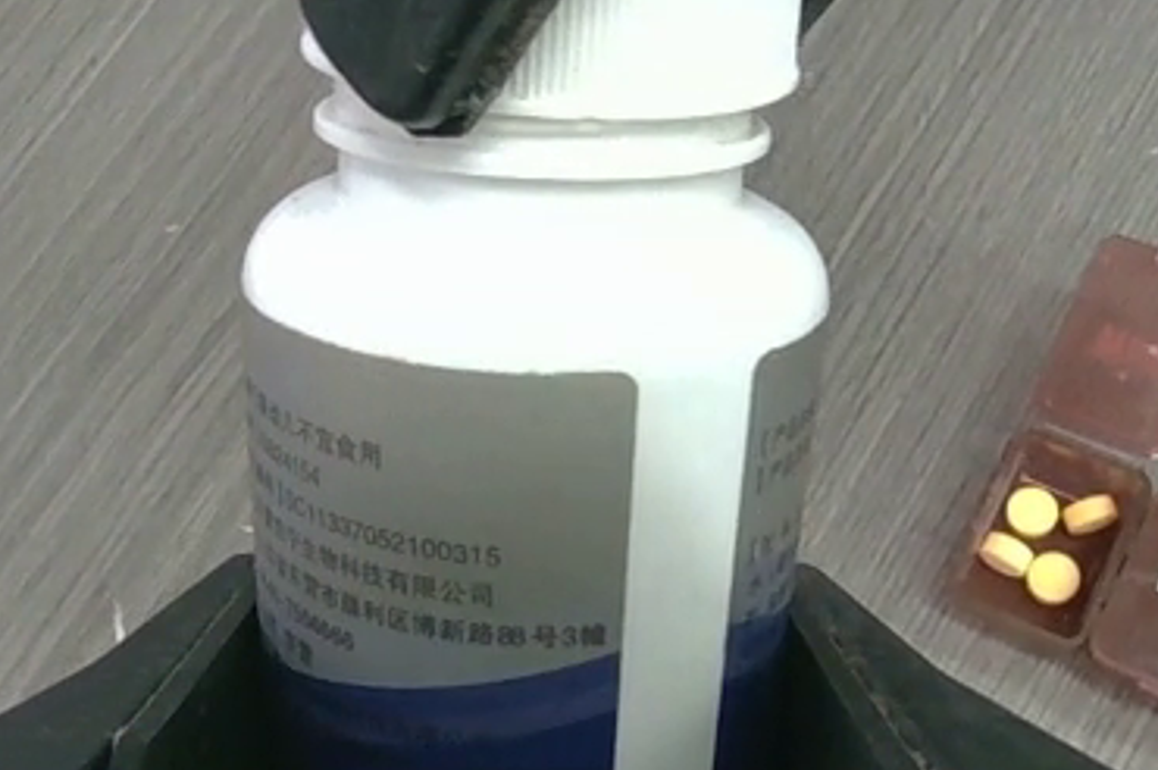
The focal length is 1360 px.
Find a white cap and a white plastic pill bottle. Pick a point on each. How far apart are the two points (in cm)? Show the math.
White cap: pixel (665, 45), depth ≈ 8.8 cm
White plastic pill bottle: pixel (536, 298), depth ≈ 9.2 cm
Difference across the image ≈ 1.8 cm
Depth difference = 9.2 − 8.8 = 0.4 cm
Total distance = √(difference across the image² + depth difference²) = √(1.8² + 0.4²) = 1.8 cm
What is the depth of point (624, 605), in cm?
10.0
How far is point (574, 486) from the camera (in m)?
0.09
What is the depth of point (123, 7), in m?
0.39
